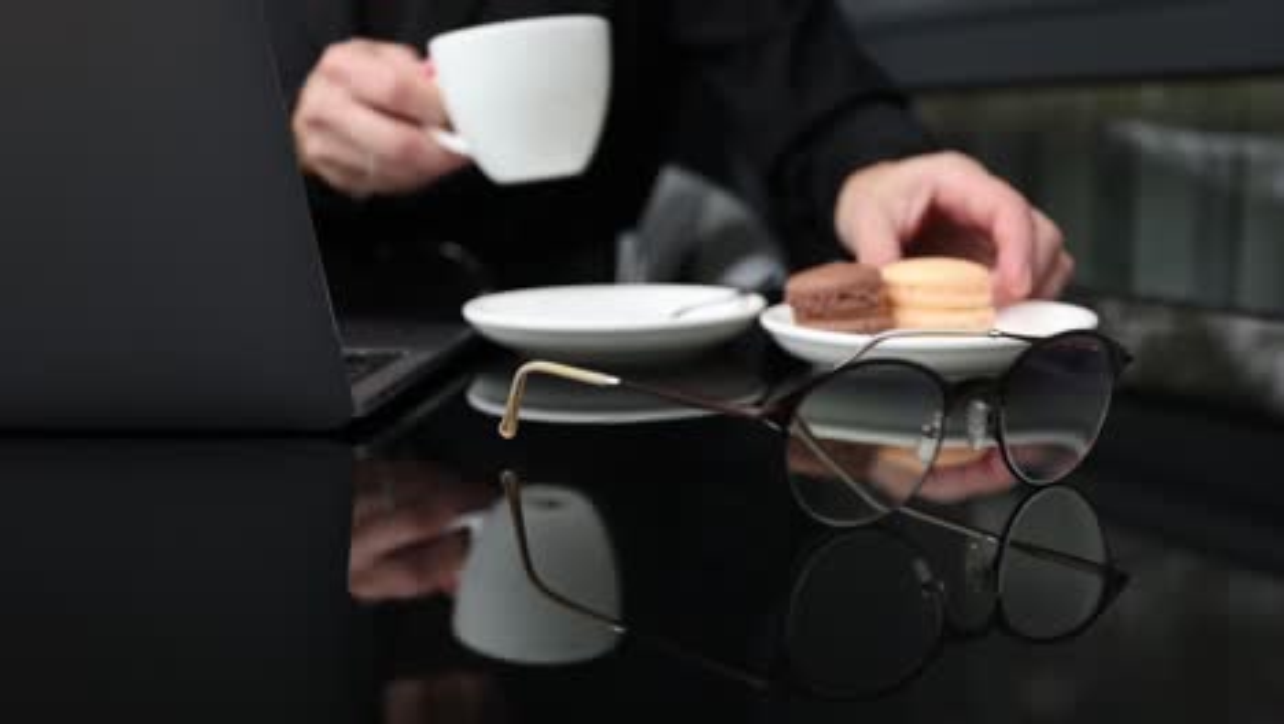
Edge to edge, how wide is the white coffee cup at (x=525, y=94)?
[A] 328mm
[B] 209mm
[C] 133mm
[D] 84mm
D
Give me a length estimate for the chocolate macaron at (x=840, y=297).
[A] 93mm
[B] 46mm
B
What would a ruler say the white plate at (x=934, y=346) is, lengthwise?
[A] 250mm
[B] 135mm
B
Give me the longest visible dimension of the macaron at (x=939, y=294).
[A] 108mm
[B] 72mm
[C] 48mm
C
